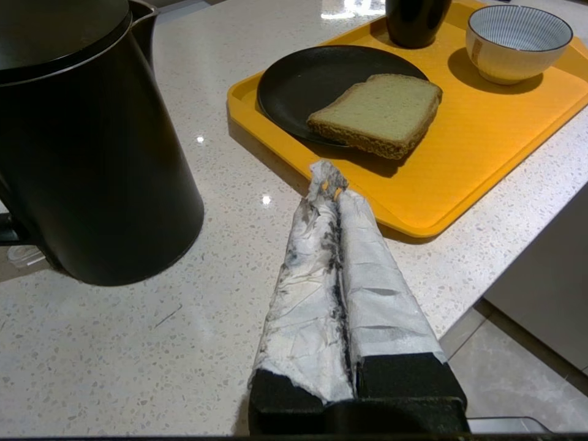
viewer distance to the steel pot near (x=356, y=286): No steel pot visible
point (x=211, y=418) distance to camera: 0.258 metres
bread position in the image: (x=377, y=113)
less depth (point (x=264, y=296) vs point (x=268, y=162)): Point (x=264, y=296)
pixel of the black mug: (x=414, y=21)
more distant of the black kettle near (x=50, y=135) / point (x=326, y=75): Point (x=326, y=75)
